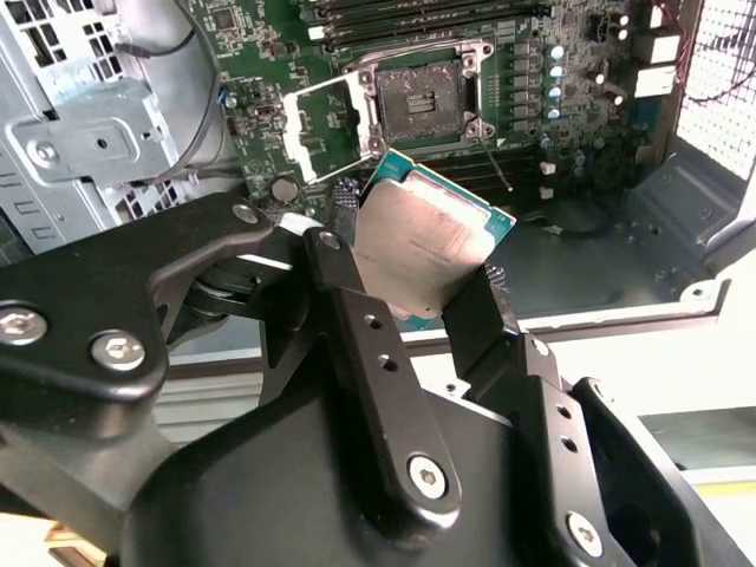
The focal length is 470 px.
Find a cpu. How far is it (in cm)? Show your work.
Pixel: (438, 232)
Edge pixels: (359, 209), (468, 274)
Size in pixels = sqrt((468 - 359)**2 + (274 - 209)**2) = 127 px
Physical size ~ 3.9 cm
Distance from the camera = focal length * physical size / size in pixels = 470 * 3.9 / 127 = 14.4 cm
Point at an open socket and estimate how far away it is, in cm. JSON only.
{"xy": [421, 99], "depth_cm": 33.1}
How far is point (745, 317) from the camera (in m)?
0.252
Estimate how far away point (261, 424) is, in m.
0.066
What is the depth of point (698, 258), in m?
0.251
